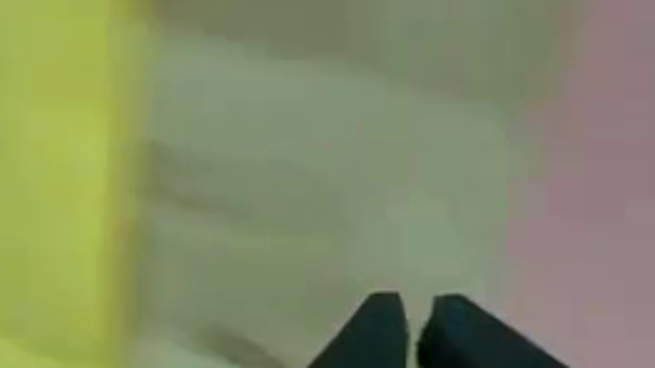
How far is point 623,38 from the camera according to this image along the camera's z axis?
0.153 meters

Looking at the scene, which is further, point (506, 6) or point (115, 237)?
point (115, 237)

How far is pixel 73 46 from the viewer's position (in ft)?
0.655

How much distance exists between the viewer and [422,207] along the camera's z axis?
0.182 meters

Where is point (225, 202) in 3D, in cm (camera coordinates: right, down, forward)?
(-2.5, 0.5, 20.1)

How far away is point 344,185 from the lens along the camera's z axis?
0.615 ft

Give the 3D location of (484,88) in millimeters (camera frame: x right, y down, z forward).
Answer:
(33, -20, 166)

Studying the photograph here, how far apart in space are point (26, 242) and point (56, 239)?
0.011 meters

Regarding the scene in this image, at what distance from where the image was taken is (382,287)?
194 millimetres

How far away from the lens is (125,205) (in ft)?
0.699

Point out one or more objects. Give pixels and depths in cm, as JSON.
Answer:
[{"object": "bare wood strip", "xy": [325, 115], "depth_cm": 18.3}]

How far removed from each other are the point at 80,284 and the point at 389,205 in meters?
0.098

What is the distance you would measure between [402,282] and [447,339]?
0.324 ft

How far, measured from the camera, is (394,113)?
0.577 ft

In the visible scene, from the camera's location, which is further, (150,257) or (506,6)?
(150,257)

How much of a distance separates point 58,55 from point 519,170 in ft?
0.380

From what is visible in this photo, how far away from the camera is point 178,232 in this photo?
21.1cm

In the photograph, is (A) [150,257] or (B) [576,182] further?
(A) [150,257]
